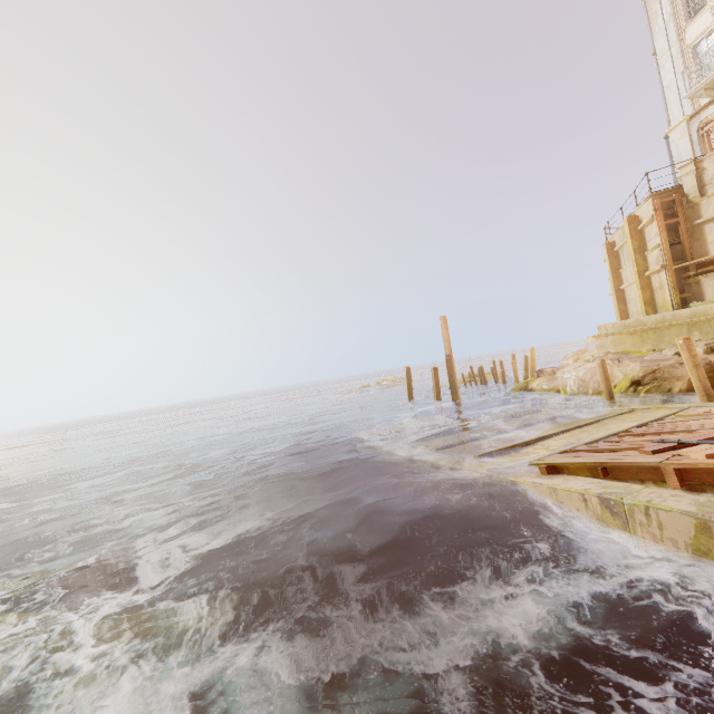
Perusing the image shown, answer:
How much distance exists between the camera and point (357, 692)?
3551 millimetres

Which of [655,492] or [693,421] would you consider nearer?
[655,492]

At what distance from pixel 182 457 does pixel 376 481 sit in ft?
51.0

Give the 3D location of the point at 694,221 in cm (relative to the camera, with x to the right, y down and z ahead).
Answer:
(1341, -539, 1419)

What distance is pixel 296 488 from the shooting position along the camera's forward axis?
1170cm

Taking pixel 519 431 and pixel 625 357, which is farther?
pixel 625 357

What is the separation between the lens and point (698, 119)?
1789cm

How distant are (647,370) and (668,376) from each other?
60cm

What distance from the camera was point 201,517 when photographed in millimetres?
10188

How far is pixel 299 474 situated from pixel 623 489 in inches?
417

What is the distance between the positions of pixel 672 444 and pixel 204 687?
660cm

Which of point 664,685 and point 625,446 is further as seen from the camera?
point 625,446

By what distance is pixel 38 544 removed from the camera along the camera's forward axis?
10.2 metres

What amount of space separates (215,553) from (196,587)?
1472 millimetres

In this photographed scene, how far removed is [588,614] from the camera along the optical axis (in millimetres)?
4133

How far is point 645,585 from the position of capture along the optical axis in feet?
14.0

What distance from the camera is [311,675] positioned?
3.86 metres

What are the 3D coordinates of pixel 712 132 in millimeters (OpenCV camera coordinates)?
(17480, -11059, 17562)

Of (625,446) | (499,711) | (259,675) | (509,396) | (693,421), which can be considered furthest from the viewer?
(509,396)

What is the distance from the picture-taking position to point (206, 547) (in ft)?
26.1

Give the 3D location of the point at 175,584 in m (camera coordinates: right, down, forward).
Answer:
(-3.15, 3.94, 6.20)

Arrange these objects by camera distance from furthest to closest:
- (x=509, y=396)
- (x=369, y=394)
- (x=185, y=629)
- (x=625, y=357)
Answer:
(x=369, y=394), (x=509, y=396), (x=625, y=357), (x=185, y=629)

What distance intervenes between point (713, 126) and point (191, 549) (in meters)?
27.9
